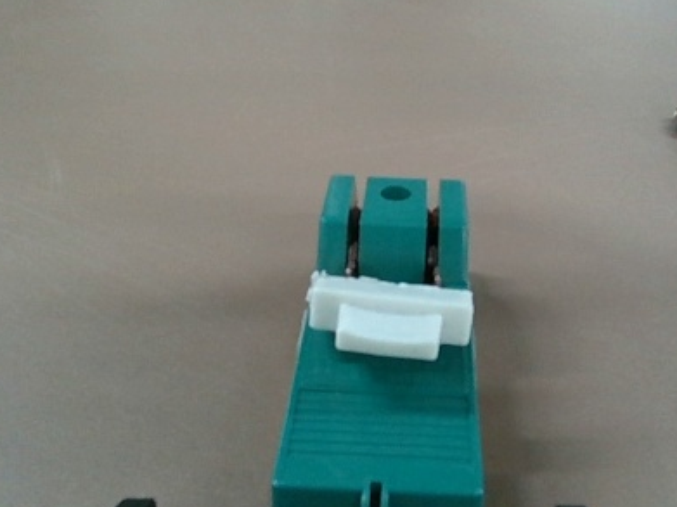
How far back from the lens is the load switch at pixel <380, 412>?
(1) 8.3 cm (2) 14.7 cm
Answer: 2
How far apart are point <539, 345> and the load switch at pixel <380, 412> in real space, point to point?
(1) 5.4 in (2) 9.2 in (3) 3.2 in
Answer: 3
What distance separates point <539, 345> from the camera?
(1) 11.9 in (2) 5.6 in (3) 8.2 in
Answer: 3
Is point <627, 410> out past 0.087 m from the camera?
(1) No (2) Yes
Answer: 2
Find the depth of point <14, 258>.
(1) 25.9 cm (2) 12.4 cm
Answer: 1
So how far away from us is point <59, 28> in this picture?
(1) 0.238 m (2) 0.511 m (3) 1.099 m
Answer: 2
